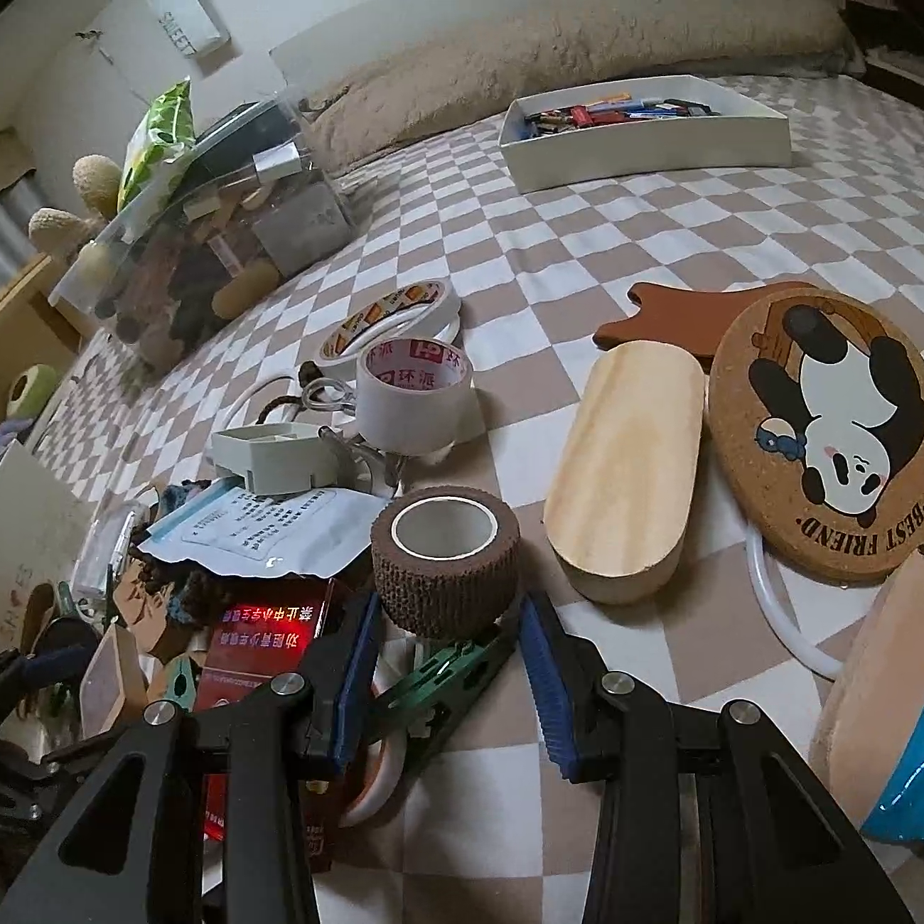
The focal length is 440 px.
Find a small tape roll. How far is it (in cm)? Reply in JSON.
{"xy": [449, 578], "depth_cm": 9.9}
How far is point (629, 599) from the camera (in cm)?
11.0
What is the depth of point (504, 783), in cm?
9.7
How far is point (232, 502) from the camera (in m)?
0.165
